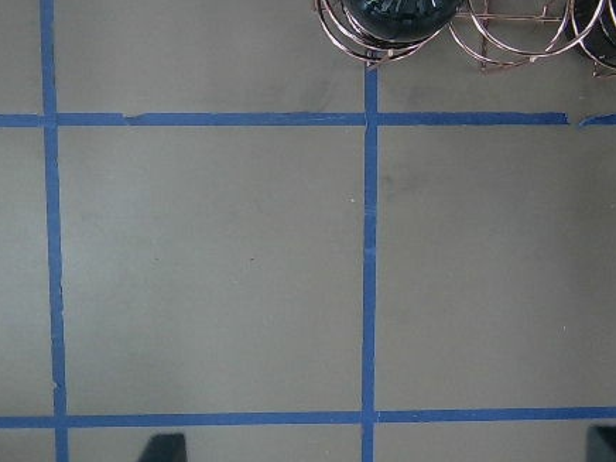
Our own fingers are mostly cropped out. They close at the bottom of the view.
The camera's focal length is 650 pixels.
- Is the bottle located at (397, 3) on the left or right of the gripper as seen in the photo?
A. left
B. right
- B.
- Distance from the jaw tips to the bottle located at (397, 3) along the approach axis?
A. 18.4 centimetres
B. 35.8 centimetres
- A.
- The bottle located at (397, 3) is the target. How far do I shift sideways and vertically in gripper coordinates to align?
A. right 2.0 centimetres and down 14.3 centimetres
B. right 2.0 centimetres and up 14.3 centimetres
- B.
